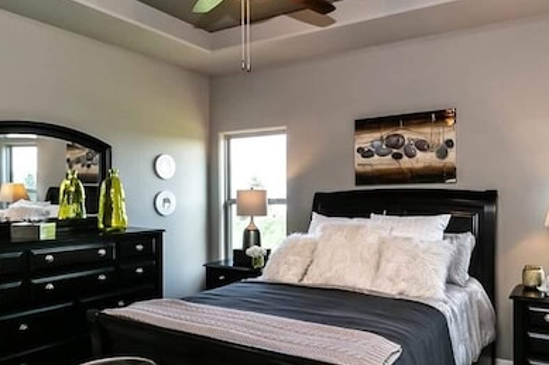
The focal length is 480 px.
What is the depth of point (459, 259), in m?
3.348
